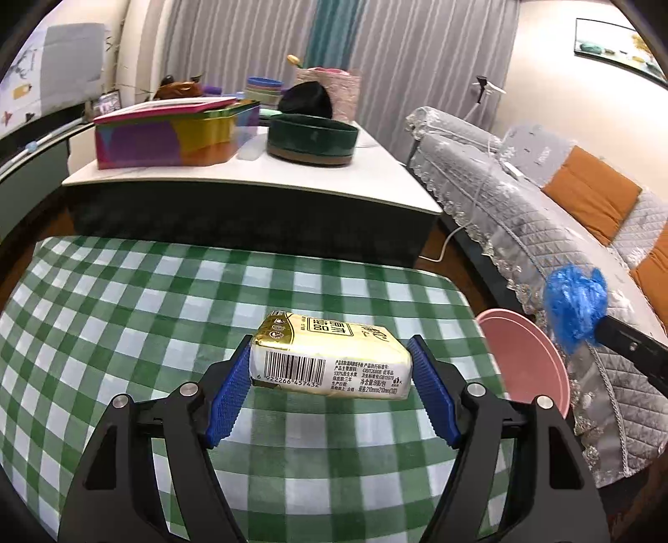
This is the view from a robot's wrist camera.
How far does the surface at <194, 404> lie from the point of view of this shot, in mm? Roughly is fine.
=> 65 mm.
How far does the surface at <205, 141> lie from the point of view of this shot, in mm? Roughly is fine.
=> 262 mm.
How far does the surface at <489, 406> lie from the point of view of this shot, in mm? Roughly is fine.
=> 62 mm.
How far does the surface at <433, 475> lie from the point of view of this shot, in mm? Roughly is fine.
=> 155 mm.
